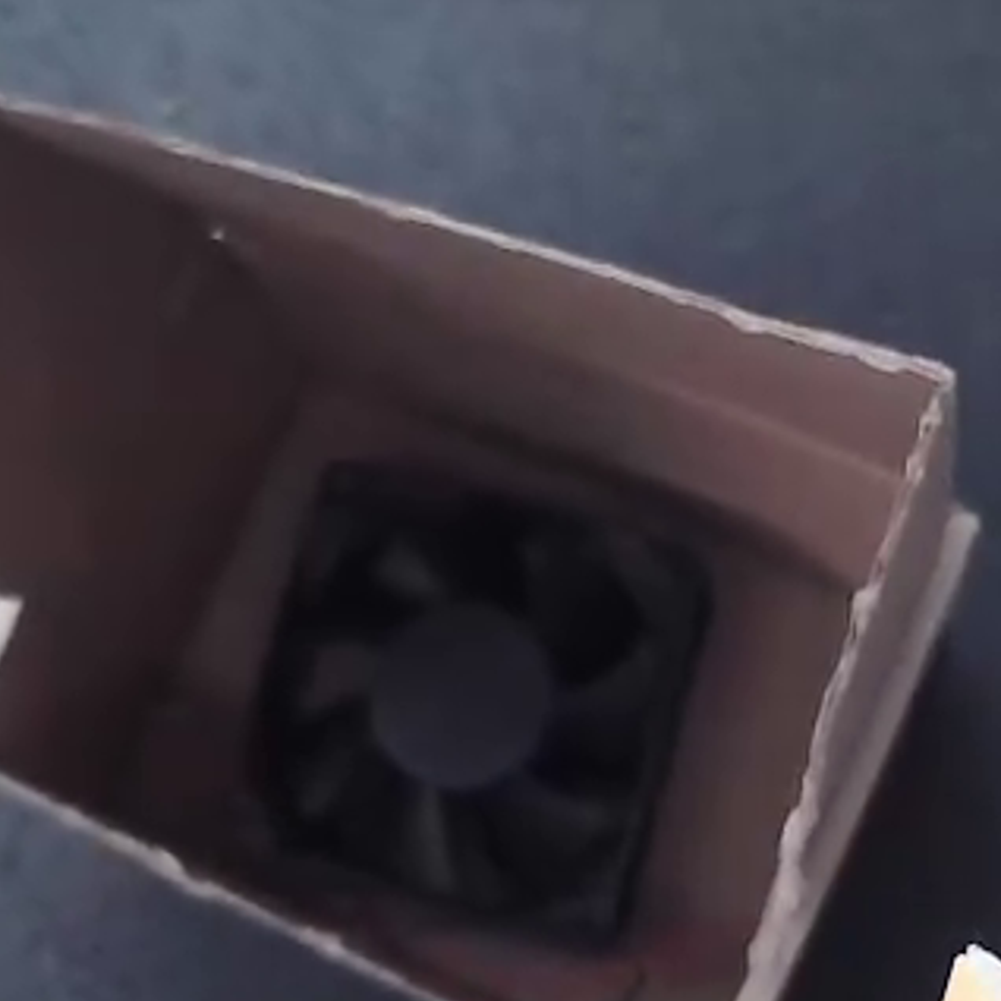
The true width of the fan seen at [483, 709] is 9.3 cm.
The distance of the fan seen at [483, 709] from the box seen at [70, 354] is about 12.2 cm.
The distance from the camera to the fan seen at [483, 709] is 38.2 cm.
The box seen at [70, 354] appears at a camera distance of 32.7 cm.
